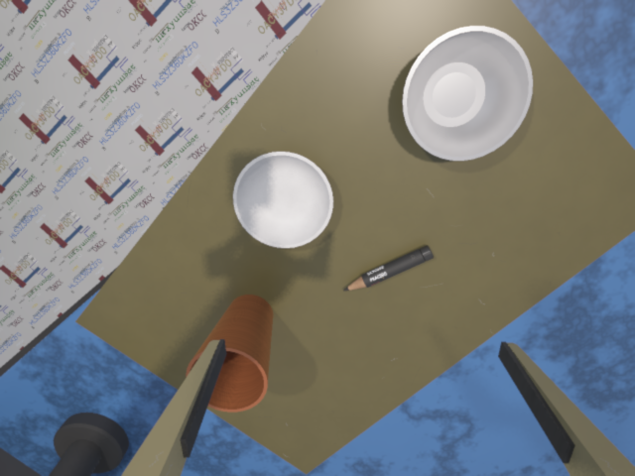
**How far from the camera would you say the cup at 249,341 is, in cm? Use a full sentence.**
In this image, the depth of the cup at 249,341 is roughly 34.6 centimetres.

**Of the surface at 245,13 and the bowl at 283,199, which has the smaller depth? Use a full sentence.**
Looking at the surface at 245,13 and the bowl at 283,199, the camera sits closer to the bowl at 283,199.

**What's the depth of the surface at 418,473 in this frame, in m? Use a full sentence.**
In this image, the depth of the surface at 418,473 is roughly 0.523 metres.

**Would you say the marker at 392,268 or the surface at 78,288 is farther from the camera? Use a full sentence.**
Between the marker at 392,268 and the surface at 78,288, the object deeper in the scene is the surface at 78,288.

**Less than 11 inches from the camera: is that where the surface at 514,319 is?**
Nope

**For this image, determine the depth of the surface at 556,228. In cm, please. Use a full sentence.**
The estimated depth of the surface at 556,228 from the camera is 38.4 centimetres.

